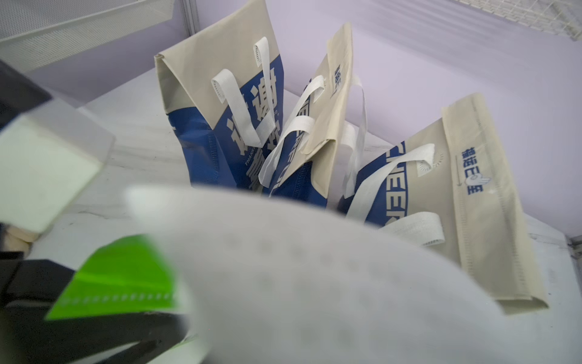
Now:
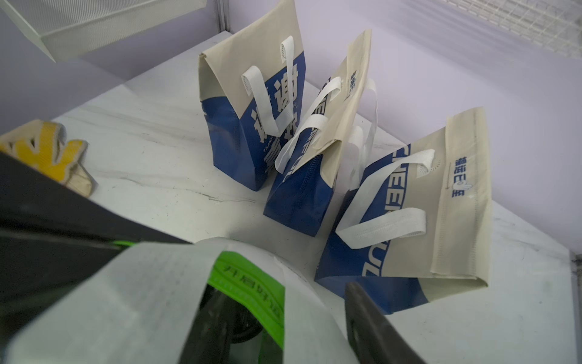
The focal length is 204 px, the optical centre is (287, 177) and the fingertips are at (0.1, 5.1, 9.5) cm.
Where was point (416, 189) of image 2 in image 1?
[420, 189]
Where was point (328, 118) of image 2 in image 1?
[315, 118]
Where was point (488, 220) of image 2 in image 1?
[521, 218]
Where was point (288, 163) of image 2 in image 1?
[274, 174]
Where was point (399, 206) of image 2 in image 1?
[404, 211]
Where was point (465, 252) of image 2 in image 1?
[506, 263]
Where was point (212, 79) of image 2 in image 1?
[175, 86]
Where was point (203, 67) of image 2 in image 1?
[163, 72]
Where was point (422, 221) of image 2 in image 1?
[438, 227]
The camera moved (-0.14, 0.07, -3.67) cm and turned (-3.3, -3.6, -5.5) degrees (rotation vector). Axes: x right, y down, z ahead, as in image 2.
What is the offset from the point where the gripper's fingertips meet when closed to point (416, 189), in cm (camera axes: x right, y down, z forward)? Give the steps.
Same point in image 1: (420, 189)
Lens distortion: small
With the camera's turn undone = (420, 189) rotated by (3.3, 3.6, 5.5) degrees = (437, 191)
Shift in x = 437 - 416 = 21 px
Pixels from centre = 437 - 287 = 150 px
Depth = (focal length * move right - pixels from centre * move ahead) / shift = (204 * (-0.14) - 150 * (-3.67)) / 21 = (-28.56 - (-550.5)) / 21 = 521.94 / 21 = 24.9 cm
Right of the camera ≈ 15.7 cm
Down from the camera ≈ 1.3 cm
From the fingertips = (right, down, depth) - fingertips = (15.7, 1.3, 24.9) - (0.1, 5.1, 9.5) = (15.6, -3.8, 15.4) cm
Between the fingers? no
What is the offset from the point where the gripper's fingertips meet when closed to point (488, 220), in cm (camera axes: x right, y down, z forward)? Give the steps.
Same point in image 1: (521, 218)
Lens distortion: small
With the camera's turn undone = (521, 218) rotated by (3.3, 3.6, 5.5) degrees = (544, 233)
Shift in x = 544 - 488 = 56 px
Pixels from centre = 544 - 287 = 257 px
Depth = (focal length * move right - pixels from centre * move ahead) / shift = (204 * (-0.14) - 257 * (-3.67)) / 56 = (-28.56 - (-943.19)) / 56 = 914.63 / 56 = 16.3 cm
Right of the camera ≈ 16.1 cm
Down from the camera ≈ 3.2 cm
From the fingertips = (right, down, depth) - fingertips = (16.1, 3.2, 16.3) - (0.1, 5.1, 9.5) = (16.0, -1.9, 6.8) cm
Between the fingers? no
